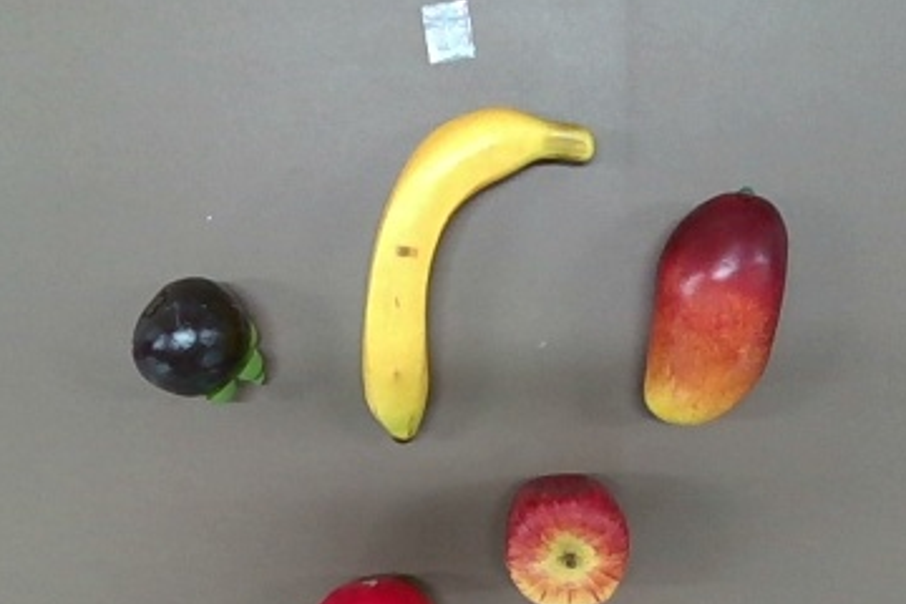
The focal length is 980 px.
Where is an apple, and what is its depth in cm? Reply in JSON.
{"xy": [564, 542], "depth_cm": 49.5}
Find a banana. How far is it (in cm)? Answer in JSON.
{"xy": [426, 260], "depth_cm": 50.0}
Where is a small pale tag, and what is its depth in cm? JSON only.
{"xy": [444, 33], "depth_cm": 50.8}
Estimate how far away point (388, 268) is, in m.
0.497
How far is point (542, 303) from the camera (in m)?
0.532
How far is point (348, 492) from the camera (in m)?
0.560
